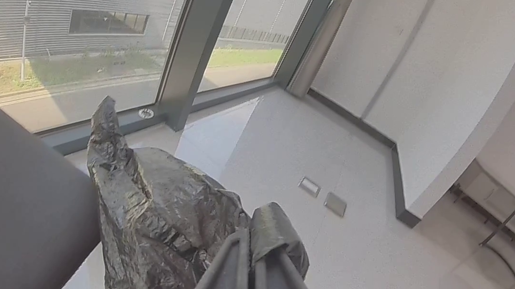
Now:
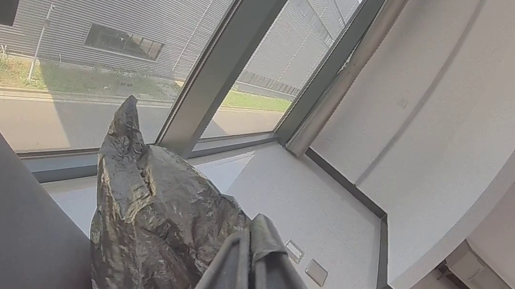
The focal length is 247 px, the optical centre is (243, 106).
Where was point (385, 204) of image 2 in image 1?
[392, 133]
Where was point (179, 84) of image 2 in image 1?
[167, 53]
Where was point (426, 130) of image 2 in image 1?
[424, 56]
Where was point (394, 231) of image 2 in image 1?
[405, 158]
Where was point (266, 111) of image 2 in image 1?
[262, 64]
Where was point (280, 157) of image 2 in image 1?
[283, 101]
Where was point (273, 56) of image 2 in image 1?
[258, 4]
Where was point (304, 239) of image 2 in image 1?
[318, 174]
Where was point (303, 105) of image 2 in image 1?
[298, 46]
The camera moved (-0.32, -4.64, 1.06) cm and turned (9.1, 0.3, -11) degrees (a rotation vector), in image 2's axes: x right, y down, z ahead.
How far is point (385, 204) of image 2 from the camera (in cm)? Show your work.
Same point in image 1: (392, 133)
Lens distortion: too large to triangulate
Estimated depth: about 216.3 cm
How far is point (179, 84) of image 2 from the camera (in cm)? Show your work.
Same point in image 1: (167, 53)
Lens distortion: small
Corrected for the turn = (167, 53) rotated by (-9.1, -0.3, 11) degrees = (175, 80)
Parallax in x = 175 - 179 = -4 px, too small to triangulate
Estimated depth: about 107.9 cm
